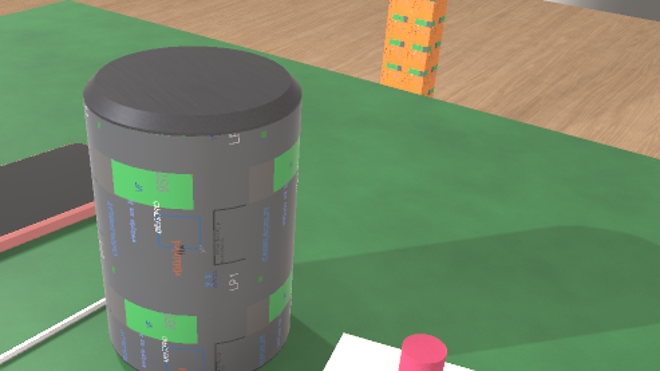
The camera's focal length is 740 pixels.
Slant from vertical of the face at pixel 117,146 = 0°
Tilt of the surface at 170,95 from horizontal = 0°
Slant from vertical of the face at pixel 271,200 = 0°
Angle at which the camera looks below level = 28°
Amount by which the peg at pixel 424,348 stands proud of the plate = 2.0 cm
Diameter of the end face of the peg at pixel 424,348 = 1.4 cm
